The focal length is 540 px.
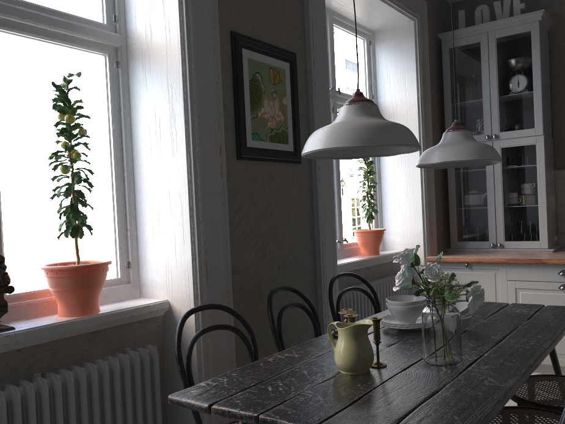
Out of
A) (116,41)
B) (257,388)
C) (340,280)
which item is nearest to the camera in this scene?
(257,388)

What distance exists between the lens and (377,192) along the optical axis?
15.0 ft

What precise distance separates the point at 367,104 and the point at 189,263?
1135mm

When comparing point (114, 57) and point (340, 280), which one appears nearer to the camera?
point (114, 57)

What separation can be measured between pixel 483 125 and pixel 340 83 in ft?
22.4

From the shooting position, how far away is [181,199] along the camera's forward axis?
2404 mm

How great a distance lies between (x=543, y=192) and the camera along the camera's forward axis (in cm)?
419

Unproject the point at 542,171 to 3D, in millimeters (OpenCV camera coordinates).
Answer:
(2061, -323, 4189)

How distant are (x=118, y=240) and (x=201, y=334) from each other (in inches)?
28.1

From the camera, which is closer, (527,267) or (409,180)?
(527,267)

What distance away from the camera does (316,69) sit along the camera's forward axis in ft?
10.3

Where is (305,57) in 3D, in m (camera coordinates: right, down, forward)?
(0.13, -0.89, 3.13)

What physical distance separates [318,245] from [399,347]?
1.12 meters

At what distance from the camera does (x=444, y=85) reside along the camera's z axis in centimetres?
466

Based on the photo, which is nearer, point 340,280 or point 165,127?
point 165,127

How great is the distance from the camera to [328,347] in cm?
215

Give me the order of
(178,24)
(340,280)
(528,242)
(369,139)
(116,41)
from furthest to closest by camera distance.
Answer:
(528,242), (340,280), (116,41), (178,24), (369,139)

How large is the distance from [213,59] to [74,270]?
43.4 inches

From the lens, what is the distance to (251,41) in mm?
2727

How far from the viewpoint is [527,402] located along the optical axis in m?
2.18

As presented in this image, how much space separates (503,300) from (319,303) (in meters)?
1.68

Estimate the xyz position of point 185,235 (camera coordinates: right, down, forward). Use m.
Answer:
(-0.42, 0.10, 2.40)

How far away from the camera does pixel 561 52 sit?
14.6ft
